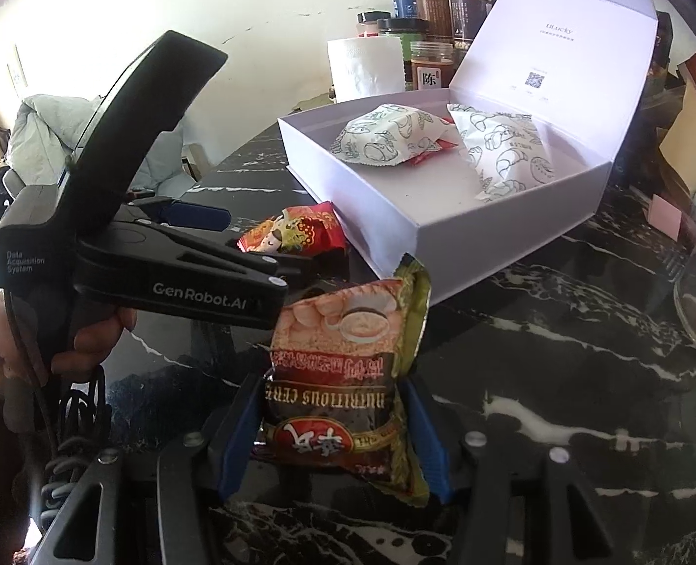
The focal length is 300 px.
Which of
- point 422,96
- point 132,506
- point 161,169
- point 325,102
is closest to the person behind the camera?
point 132,506

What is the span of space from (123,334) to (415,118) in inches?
11.61

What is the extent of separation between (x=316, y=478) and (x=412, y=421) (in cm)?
5.2

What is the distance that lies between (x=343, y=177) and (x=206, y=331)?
126 mm

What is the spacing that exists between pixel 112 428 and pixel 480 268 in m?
0.241

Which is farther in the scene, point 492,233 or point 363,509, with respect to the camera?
point 492,233

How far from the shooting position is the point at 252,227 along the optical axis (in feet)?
0.771

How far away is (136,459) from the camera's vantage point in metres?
0.058

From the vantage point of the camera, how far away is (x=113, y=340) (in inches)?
4.59

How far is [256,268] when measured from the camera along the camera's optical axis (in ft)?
0.390

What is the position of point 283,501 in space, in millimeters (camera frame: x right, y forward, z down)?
(-27, 101, 93)

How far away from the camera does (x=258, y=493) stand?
10.4cm

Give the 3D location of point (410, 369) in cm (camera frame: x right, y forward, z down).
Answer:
(2.4, 10.9, 3.2)

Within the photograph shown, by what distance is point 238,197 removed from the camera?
275 mm

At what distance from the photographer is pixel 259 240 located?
7.30 inches

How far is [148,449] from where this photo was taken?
0.385 ft

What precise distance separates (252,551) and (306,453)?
0.060 meters

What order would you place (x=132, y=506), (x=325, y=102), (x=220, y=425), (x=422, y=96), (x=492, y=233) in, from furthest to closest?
1. (x=325, y=102)
2. (x=422, y=96)
3. (x=492, y=233)
4. (x=220, y=425)
5. (x=132, y=506)

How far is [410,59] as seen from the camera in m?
0.331

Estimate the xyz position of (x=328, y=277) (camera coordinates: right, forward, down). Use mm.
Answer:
(-12, 186, -3)

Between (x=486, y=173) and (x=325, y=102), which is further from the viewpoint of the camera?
(x=325, y=102)

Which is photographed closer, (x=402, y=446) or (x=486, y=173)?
(x=402, y=446)

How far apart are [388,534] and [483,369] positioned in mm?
89
